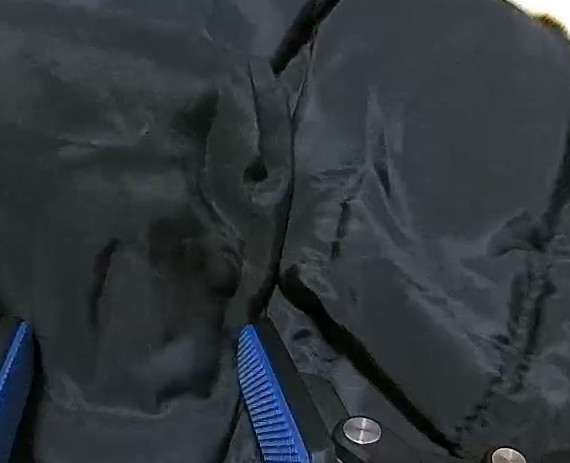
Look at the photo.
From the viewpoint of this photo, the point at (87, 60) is 10.8 cm away.
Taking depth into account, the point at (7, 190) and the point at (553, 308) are 12.5 cm apart.
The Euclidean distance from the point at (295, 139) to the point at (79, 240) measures 5.9 cm.
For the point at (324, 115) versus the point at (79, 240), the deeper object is the point at (324, 115).
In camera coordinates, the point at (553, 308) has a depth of 10.7 cm.
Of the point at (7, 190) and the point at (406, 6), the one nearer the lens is the point at (7, 190).
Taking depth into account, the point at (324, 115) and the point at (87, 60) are 6.0 cm apart.
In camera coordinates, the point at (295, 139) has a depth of 12.8 cm.
